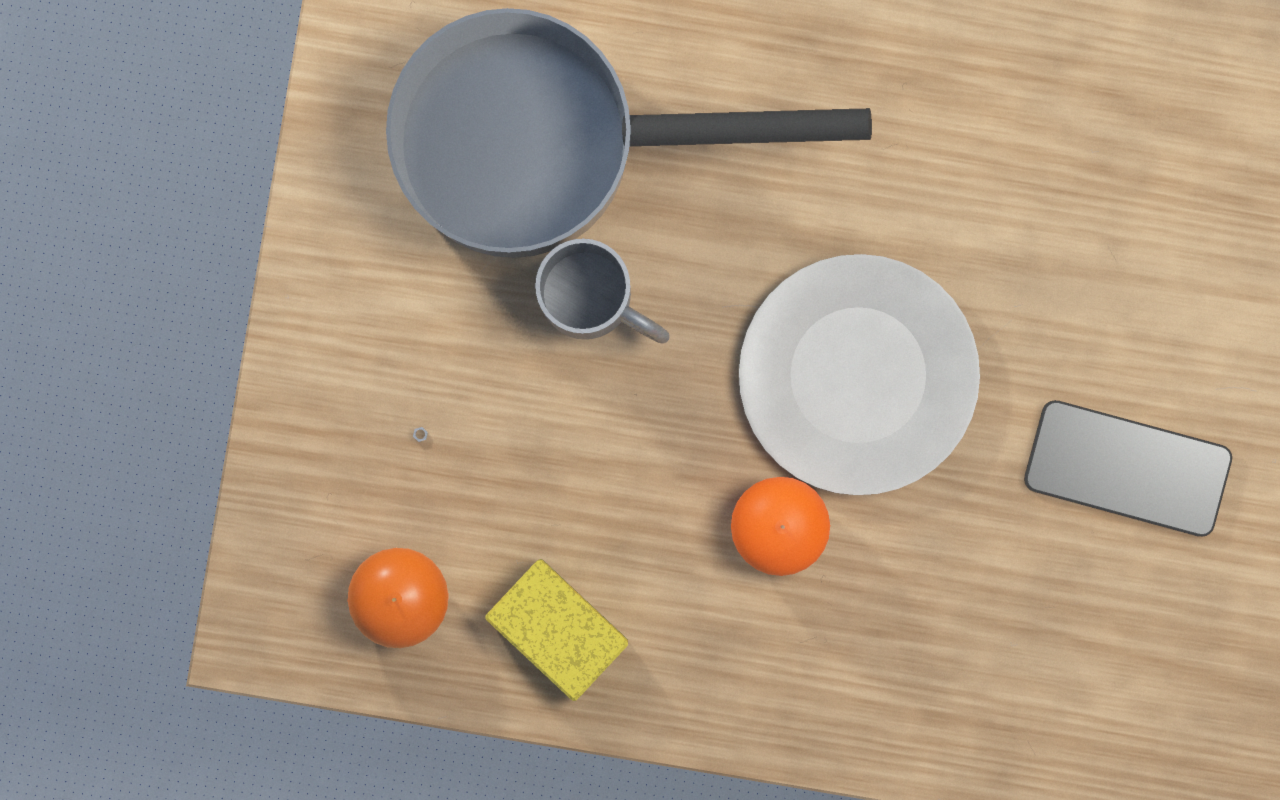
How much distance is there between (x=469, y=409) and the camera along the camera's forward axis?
2.44 m

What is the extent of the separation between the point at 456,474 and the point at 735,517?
8.15 inches

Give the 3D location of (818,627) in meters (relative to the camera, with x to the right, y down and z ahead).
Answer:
(0.129, 0.164, 2.441)

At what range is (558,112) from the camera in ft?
8.03

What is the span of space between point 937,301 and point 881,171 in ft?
0.34

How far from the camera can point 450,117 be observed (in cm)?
244.6

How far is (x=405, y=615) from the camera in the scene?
2.38m

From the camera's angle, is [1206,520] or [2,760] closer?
[1206,520]

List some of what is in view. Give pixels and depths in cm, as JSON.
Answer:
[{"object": "phone", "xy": [1128, 468], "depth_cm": 243.5}, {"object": "mug", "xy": [589, 292], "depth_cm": 244.3}]

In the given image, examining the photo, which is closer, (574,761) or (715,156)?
(715,156)

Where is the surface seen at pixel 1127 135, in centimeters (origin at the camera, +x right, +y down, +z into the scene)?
(35.2, -19.1, 244.9)

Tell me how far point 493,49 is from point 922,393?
15.62 inches

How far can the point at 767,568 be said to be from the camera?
7.853ft

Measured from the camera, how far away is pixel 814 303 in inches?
95.94

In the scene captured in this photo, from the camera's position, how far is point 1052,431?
7.991 feet

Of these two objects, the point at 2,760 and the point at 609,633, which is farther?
the point at 2,760

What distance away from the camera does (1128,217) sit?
2448mm

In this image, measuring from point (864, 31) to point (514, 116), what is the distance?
0.26 m
